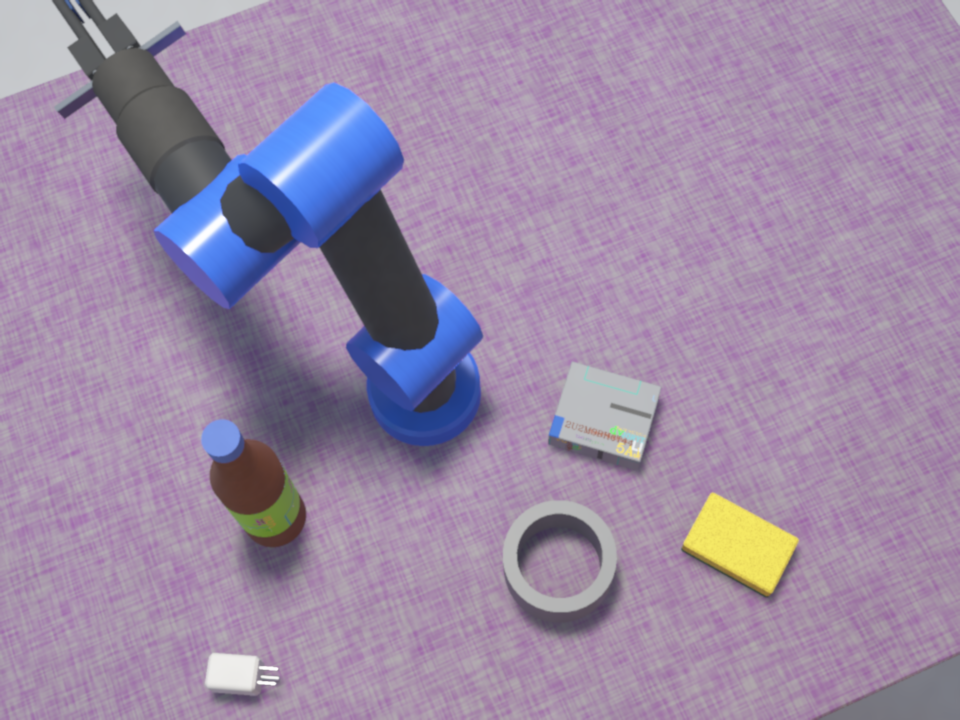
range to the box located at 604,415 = 1.205 metres
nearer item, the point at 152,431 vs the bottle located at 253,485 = the bottle located at 253,485
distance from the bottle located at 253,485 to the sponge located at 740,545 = 0.438 metres
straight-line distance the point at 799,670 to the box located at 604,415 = 0.286 metres
